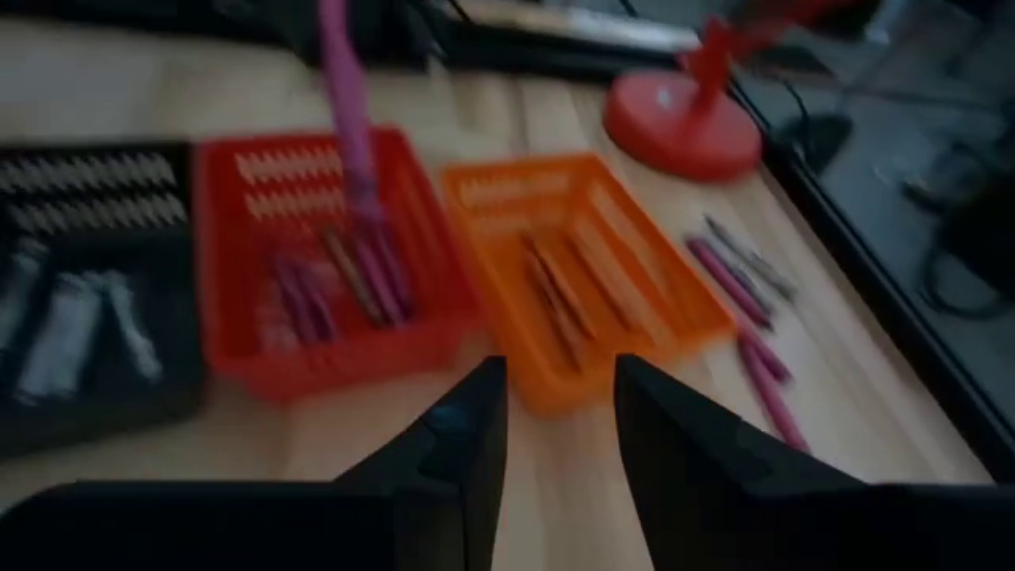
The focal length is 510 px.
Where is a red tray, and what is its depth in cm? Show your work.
Location: (286, 364)
Edges: (199, 275), (454, 251)
Apparent size = √((454 − 199)² + (275 − 251)²) = 256 px
Real size ≈ 11.2 cm
Distance = focal length × real size ÷ apparent size = 510 × 11.2 ÷ 256 = 22.3 cm
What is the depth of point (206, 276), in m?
0.211
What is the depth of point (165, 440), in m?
0.221
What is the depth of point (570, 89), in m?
0.503
